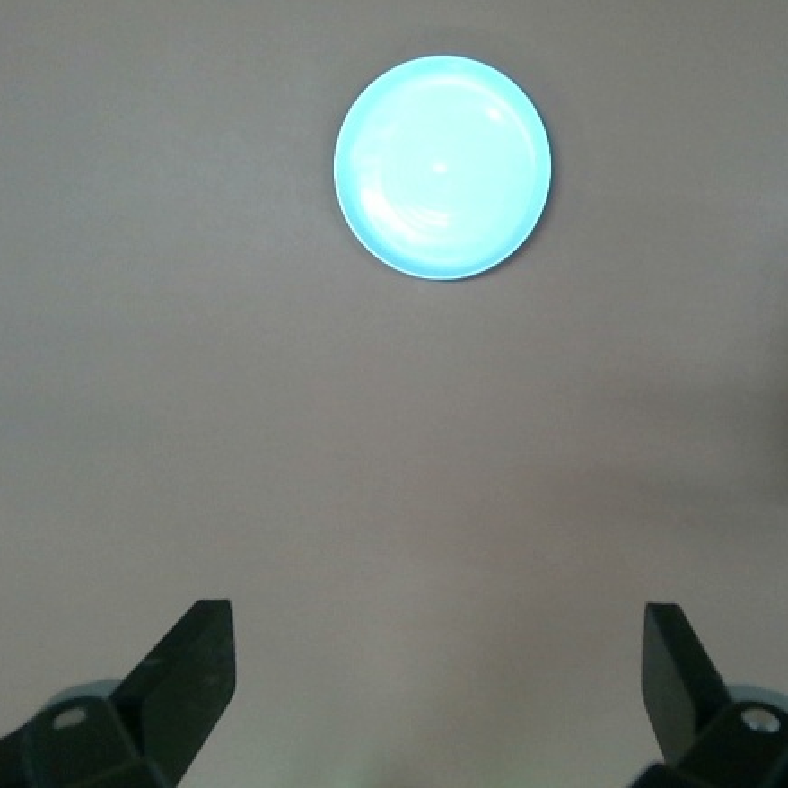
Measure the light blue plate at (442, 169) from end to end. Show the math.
True size ≈ 18.5 cm
Edge pixels: (442, 56), (442, 279)
Size in pixels = 279 − 56 = 223 px
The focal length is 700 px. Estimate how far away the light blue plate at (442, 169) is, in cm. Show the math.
Distance from the camera = focal length × true size ÷ size in pixels = 700 × 18.5 ÷ 223 = 58.1 cm
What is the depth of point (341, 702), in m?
0.682
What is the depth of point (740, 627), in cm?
65.0
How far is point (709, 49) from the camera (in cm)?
58.2
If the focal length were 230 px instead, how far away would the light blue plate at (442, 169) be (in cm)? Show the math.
Distance from the camera = focal length × true size ÷ size in pixels = 230 × 18.5 ÷ 223 = 19.1 cm
